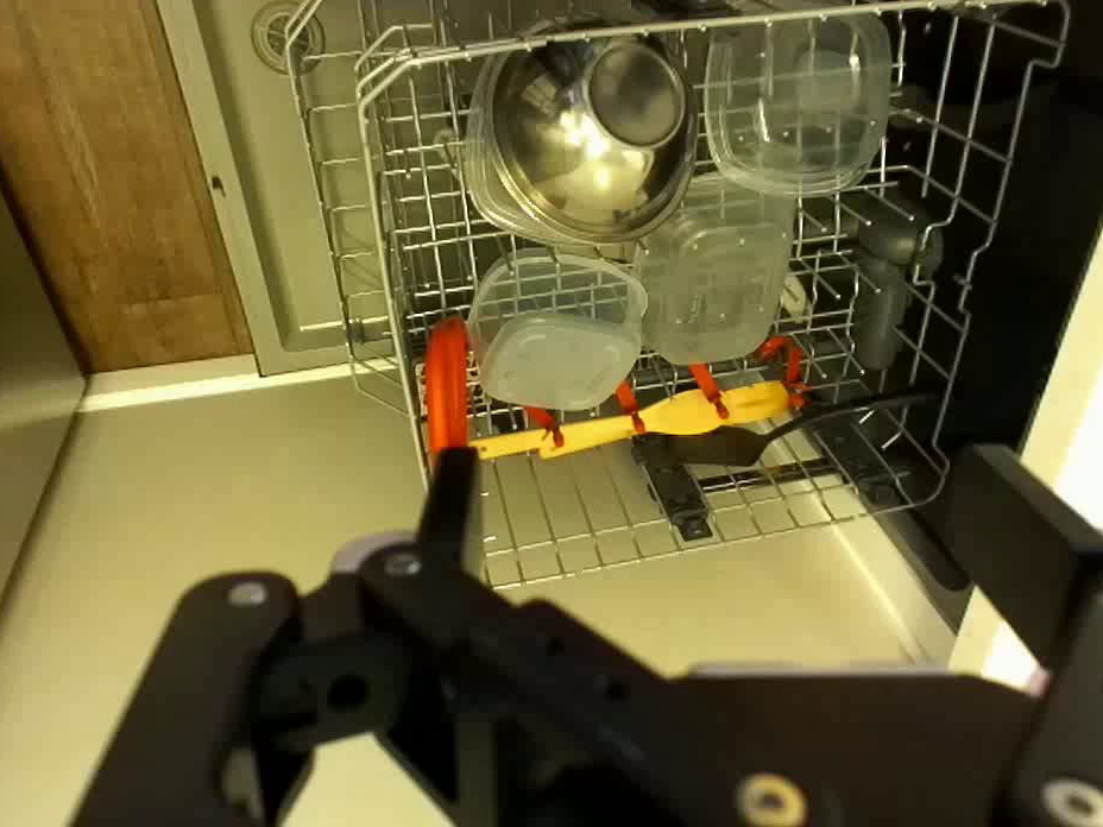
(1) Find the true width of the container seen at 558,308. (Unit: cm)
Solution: Approximately 16.6 cm.
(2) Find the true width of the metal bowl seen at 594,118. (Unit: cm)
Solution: Approximately 16.8 cm.
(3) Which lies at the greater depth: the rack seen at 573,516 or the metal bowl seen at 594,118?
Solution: The rack.
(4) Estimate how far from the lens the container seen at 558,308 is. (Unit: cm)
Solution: Approximately 78.3 cm.
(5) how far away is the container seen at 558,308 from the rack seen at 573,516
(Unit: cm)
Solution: Approximately 26.9 cm.
